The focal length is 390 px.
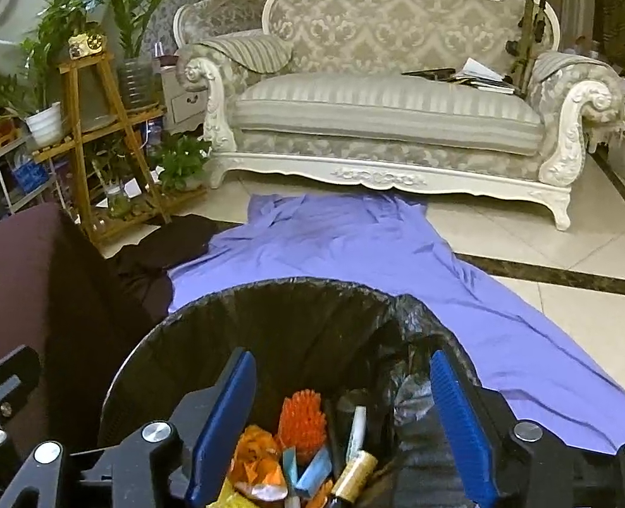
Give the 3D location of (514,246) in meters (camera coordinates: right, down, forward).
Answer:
(0.736, -0.030, 1.293)

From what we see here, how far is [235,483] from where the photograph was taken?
0.28 meters

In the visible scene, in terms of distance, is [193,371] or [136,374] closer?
[136,374]

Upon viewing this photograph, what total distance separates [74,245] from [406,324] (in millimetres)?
331

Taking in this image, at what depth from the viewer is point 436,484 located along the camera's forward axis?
19.9 centimetres

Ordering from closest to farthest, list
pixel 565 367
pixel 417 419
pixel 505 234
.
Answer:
pixel 417 419 → pixel 565 367 → pixel 505 234

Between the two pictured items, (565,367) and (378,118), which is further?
(378,118)

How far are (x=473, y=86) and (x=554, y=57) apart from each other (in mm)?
391

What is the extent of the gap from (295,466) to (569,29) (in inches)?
199.13

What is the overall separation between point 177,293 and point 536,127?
135.7cm

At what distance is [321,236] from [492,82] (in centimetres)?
97.3

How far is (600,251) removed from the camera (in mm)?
1227

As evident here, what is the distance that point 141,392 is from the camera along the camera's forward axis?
273 millimetres

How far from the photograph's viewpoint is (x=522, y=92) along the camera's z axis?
4.582 ft

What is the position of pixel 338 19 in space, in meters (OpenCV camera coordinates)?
(0.114, -1.228, 1.777)

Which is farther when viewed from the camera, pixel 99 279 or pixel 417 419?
pixel 99 279

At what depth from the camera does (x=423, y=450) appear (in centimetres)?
23.2

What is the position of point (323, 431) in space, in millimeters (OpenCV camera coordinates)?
(8, 165, 339)

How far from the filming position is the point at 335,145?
152.0 cm

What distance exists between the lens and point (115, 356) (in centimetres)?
31.2

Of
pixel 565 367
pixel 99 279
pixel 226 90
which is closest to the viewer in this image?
pixel 99 279

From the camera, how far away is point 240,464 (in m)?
0.30

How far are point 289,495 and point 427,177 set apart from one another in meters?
1.36
